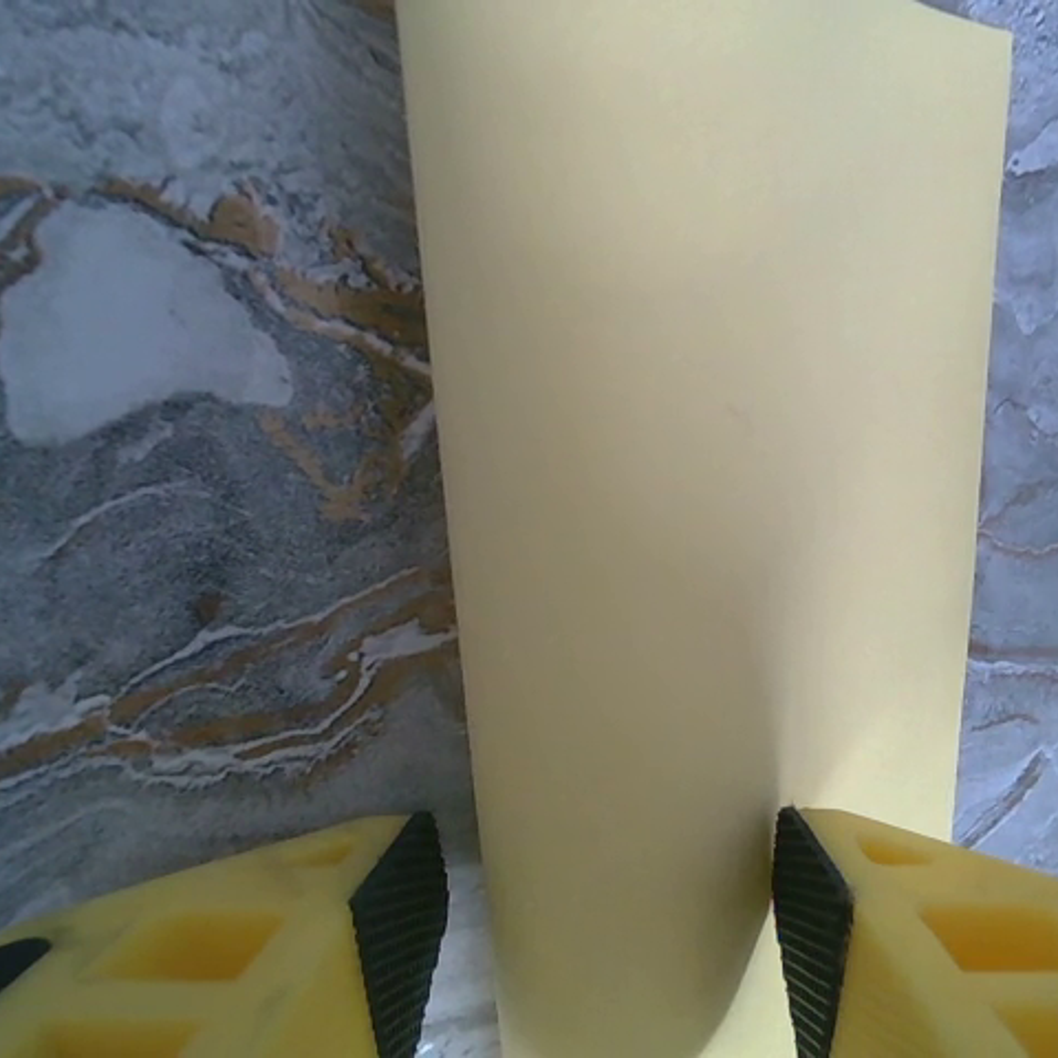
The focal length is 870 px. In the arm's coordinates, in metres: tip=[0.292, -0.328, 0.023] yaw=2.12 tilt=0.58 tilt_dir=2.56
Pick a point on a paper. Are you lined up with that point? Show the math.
Paper: pixel (708, 214)
Spot straight below the gripper: (602, 855)
Offset right in the picture ≈ 0.013 m
Offset up in the picture ≈ 0.066 m
Picture right, in the arm's axes = (cos(yaw), sin(yaw)) = (cos(2.12), sin(2.12)) = (-0.522, 0.853)
Picture up, in the arm's axes = (-sin(yaw), cos(yaw)) = (-0.853, -0.522)
Move = offset right × picture right + offset up × picture up = 0.013 × (-0.522, 0.853) + 0.066 × (-0.853, -0.522) = (-0.063, -0.023) m
New position = tip + move = (0.292, -0.328) + (-0.063, -0.023) = (0.229, -0.351) m
Length of the move = √((-0.063)² + (-0.023)²) = 0.067 m
Lined up (within 0.02 m)? 0.067 ≥ 0.02, so no
